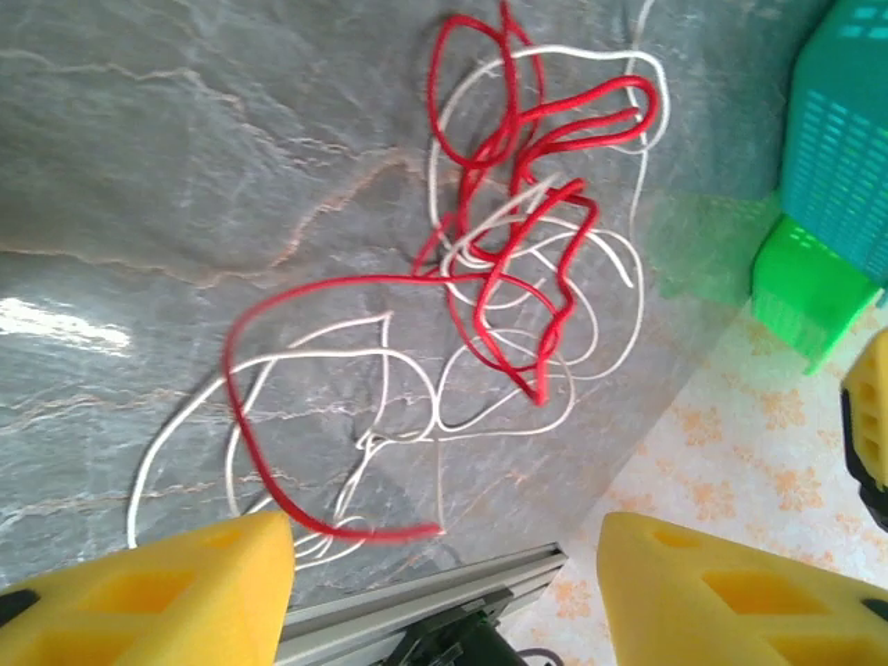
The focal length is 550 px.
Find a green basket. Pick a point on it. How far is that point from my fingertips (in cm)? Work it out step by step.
Where the fingertips would meet: pixel (444, 536), depth ≈ 9.4 cm
Green basket: pixel (809, 294), depth ≈ 48.3 cm
Forward = object depth − fingertip depth = 48.3 − 9.4 = 38.9 cm
Right of the fingertips ≈ 33.1 cm
Down from the fingertips ≈ -7.0 cm
Straight-line distance = √(forward² + right² + down²) = √(38.9² + 33.1² + (-7.0)²) = 51.6 cm
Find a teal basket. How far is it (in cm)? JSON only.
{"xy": [837, 132], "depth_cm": 30.7}
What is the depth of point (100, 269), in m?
0.10
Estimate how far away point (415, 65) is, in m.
0.12
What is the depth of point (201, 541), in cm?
7.8
